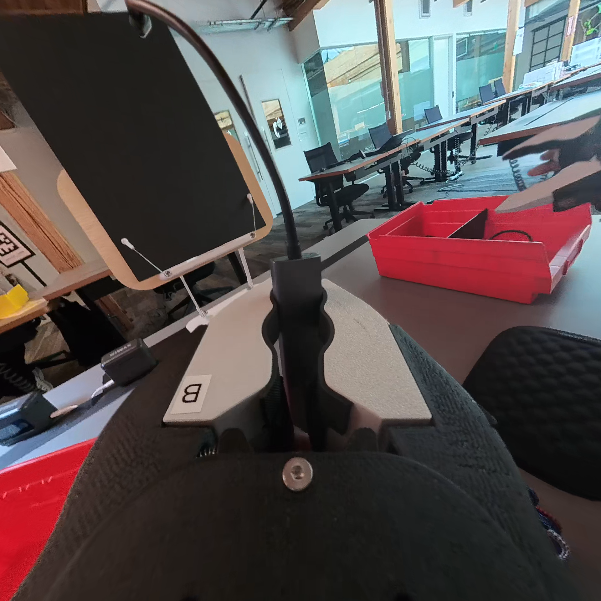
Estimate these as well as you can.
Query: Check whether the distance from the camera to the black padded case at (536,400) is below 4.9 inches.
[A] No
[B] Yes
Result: A
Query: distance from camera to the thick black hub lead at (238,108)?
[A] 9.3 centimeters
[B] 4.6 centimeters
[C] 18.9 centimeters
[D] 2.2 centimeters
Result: A
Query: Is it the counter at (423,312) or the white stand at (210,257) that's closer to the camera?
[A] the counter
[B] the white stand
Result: A
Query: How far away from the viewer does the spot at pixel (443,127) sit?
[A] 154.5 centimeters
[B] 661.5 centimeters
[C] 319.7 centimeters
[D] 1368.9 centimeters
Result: C
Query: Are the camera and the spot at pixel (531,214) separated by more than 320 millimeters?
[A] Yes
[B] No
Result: A
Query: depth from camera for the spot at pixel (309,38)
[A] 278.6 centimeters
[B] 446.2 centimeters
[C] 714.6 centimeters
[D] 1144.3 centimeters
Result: B
